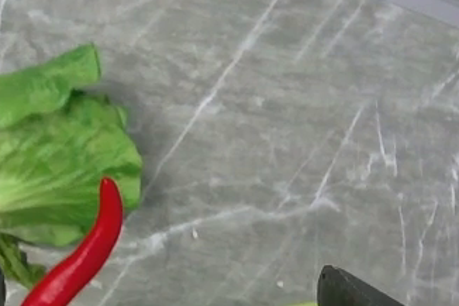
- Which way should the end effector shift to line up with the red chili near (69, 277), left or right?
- left
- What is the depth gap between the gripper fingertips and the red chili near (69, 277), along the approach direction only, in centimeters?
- 7.3cm
